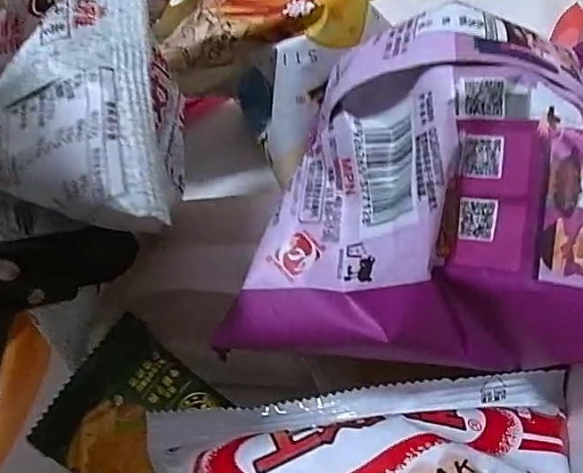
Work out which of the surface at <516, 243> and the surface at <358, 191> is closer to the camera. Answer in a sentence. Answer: The surface at <516, 243> is closer.
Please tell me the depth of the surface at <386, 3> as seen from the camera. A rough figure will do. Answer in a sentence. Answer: The depth is 753 millimetres.
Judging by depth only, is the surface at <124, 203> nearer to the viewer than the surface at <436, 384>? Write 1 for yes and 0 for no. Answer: 1
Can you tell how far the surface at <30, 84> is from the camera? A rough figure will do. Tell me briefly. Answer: Maybe 125 millimetres.
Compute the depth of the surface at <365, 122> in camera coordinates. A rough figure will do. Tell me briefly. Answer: Depth: 137 millimetres.
